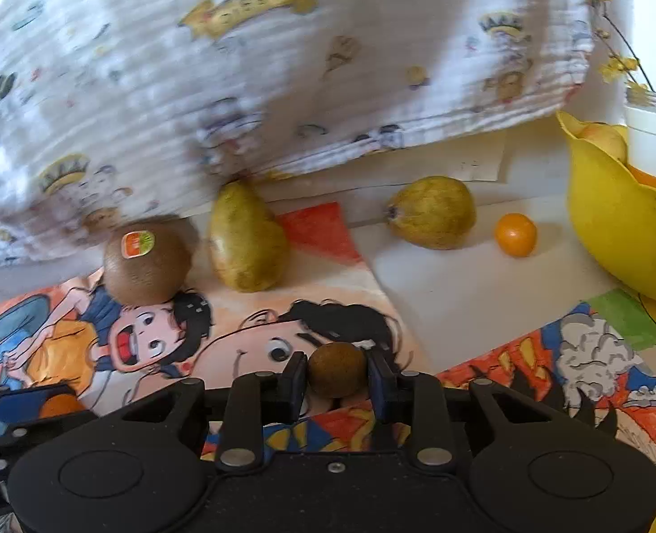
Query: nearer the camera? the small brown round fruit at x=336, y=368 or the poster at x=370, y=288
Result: The small brown round fruit
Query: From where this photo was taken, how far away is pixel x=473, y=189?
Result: Approximately 28.2 cm
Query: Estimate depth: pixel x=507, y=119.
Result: Approximately 22.0 cm
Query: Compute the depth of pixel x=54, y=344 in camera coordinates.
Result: Approximately 18.0 cm
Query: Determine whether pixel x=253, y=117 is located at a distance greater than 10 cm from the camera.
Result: Yes
